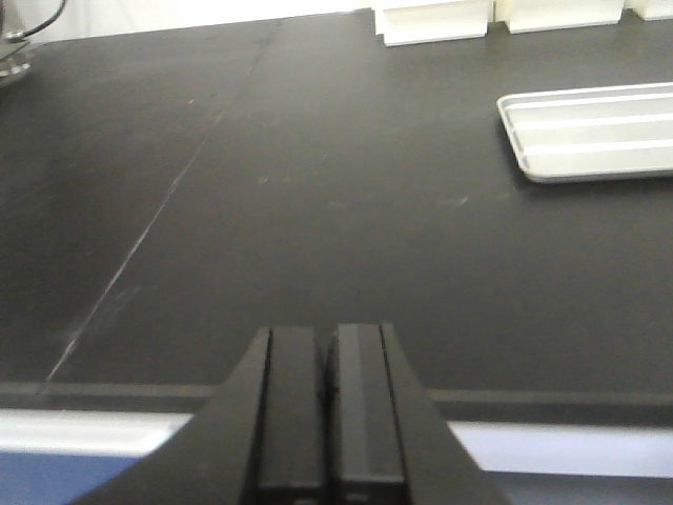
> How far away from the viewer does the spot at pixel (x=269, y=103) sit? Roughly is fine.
roughly 595 mm
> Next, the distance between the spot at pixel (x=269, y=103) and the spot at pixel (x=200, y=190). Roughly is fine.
roughly 184 mm
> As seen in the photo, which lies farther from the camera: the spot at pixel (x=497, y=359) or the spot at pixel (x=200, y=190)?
the spot at pixel (x=200, y=190)
